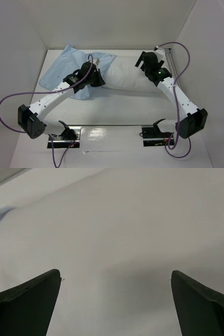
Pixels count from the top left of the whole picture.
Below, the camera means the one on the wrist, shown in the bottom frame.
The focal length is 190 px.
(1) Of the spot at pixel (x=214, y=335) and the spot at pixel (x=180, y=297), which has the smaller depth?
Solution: spot at pixel (x=214, y=335)
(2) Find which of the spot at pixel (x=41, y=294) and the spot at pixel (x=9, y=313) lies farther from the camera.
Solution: spot at pixel (x=41, y=294)
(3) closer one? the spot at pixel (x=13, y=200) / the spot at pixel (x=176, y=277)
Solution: spot at pixel (x=176, y=277)
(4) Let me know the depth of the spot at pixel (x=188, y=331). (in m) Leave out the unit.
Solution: 0.110
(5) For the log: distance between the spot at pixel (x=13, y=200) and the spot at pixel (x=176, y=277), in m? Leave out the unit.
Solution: 0.520
